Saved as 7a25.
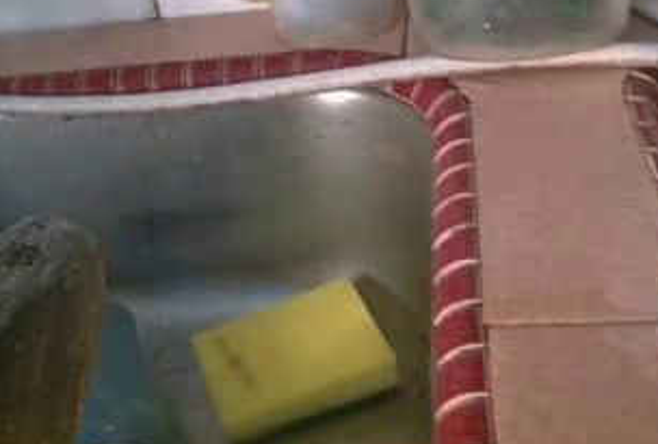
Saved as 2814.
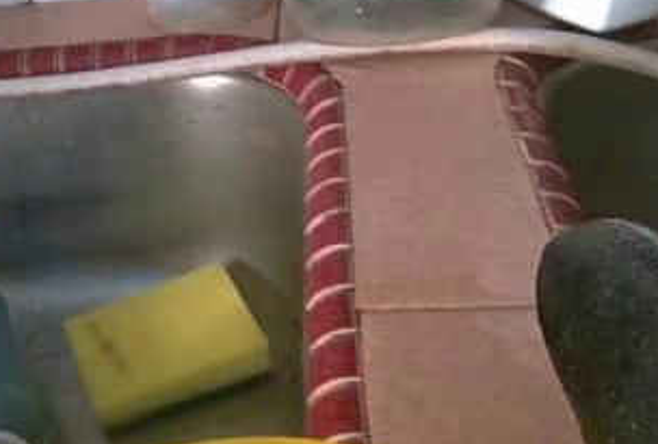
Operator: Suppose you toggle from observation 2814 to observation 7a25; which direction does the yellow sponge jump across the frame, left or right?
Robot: Right
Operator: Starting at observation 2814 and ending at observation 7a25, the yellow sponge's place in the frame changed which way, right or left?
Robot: Right
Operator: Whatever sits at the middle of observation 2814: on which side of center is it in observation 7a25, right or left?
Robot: Right
